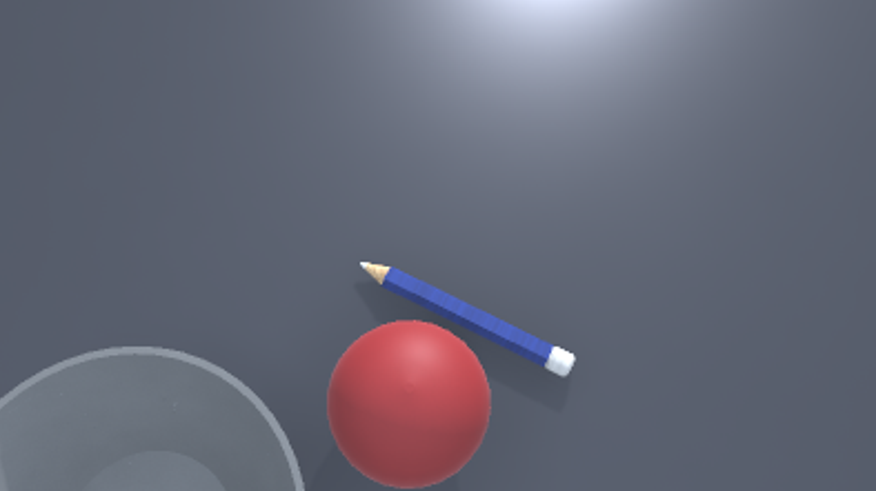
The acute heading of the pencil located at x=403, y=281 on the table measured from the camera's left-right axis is 26 degrees.
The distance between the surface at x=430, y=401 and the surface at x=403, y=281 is 0.07 metres.
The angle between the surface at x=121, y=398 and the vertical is 33 degrees.
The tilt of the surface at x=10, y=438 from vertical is 33 degrees.
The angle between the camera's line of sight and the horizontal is 70 degrees.
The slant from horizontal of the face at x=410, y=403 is 9 degrees.
